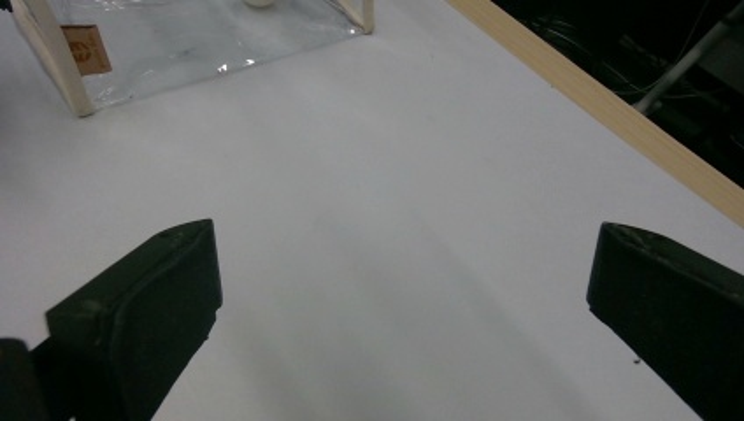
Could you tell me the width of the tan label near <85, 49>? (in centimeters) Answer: Looks like 1.8 cm.
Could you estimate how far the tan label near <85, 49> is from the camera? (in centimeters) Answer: 22.6 cm, roughly.
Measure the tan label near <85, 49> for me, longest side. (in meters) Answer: Roughly 0.030 m.
